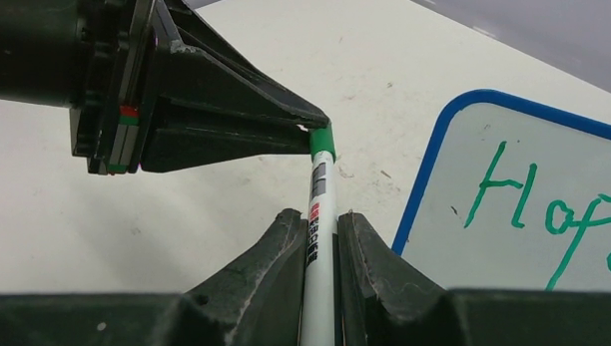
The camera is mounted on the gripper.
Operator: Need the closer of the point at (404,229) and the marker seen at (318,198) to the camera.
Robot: marker seen at (318,198)
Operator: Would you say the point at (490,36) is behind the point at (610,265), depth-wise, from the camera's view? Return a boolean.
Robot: True
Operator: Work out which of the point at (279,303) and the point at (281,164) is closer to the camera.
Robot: point at (279,303)
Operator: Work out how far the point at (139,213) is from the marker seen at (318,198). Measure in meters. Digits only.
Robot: 0.271
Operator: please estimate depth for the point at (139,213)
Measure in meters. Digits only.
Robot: 0.379
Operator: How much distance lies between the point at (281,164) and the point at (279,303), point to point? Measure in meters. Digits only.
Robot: 0.356
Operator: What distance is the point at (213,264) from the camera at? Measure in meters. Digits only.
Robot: 0.348
